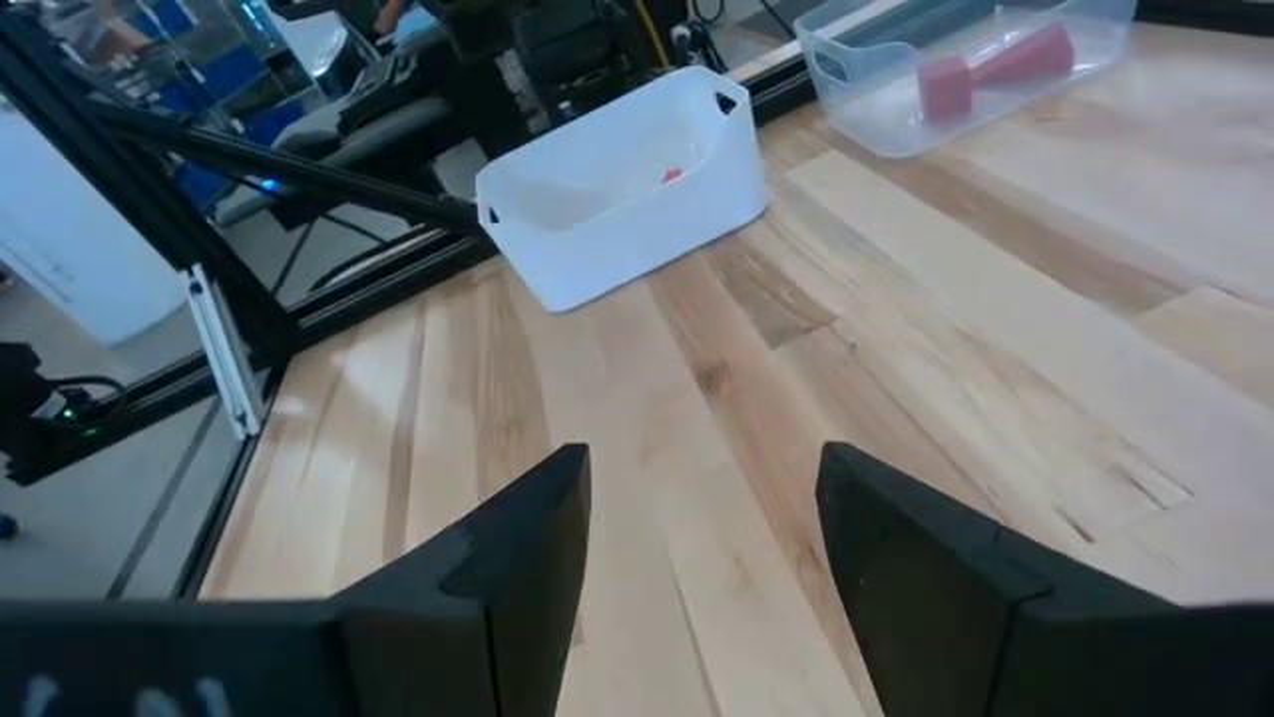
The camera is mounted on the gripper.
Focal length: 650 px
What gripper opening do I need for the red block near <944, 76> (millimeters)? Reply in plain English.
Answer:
I'd estimate 36 mm.
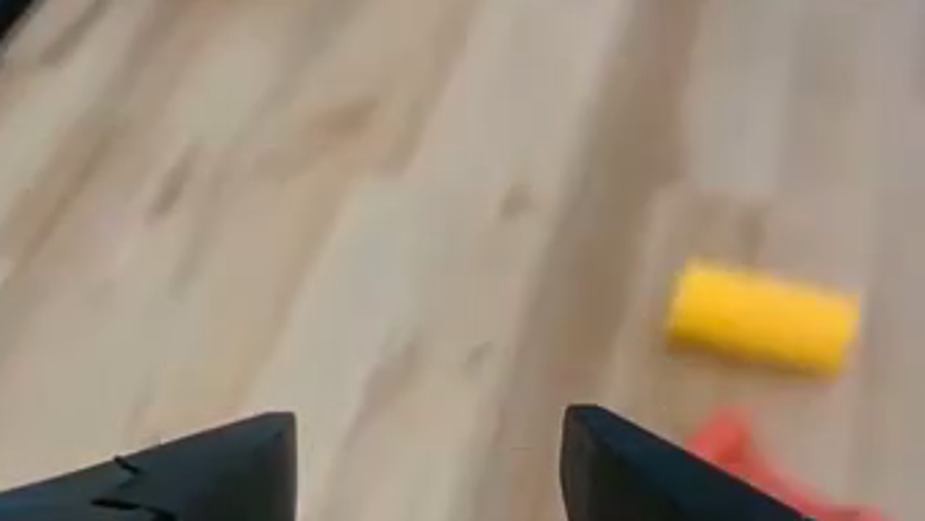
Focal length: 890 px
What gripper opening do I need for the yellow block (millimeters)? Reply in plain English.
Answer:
I'd estimate 31 mm.
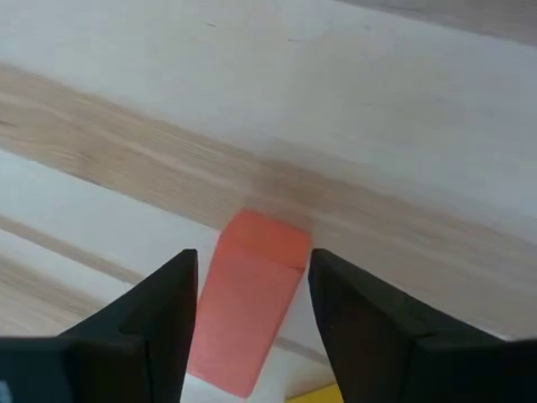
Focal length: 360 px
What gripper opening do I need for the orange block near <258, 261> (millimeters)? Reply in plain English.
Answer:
I'd estimate 28 mm.
